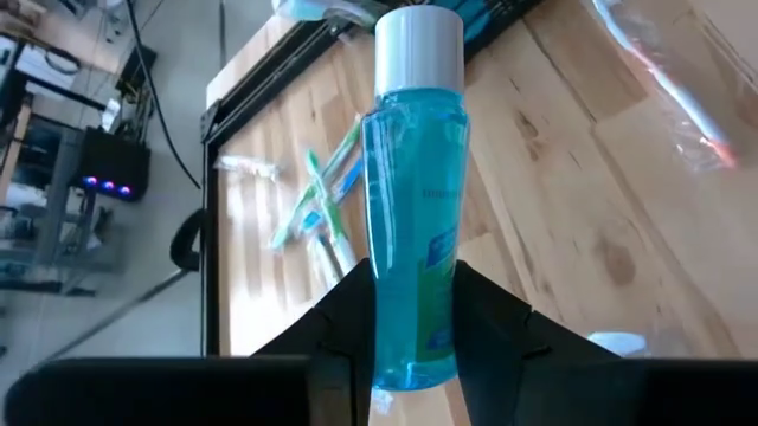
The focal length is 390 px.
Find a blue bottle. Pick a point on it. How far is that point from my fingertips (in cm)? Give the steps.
Where the fingertips would meet: at (416, 283), depth ≈ 11.0 cm
Blue bottle: at (412, 213), depth ≈ 8.4 cm
Forward = object depth − fingertip depth = 8.4 − 11.0 = -2.6 cm
Right of the fingertips ≈ -0.3 cm
Down from the fingertips ≈ -2.0 cm
Total distance = √(forward² + right² + down²) = √((-2.6)² + (-0.3)² + (-2.0)²) = 3.3 cm
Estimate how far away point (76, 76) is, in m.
3.50
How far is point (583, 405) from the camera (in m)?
0.04
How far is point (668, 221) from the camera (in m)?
0.24
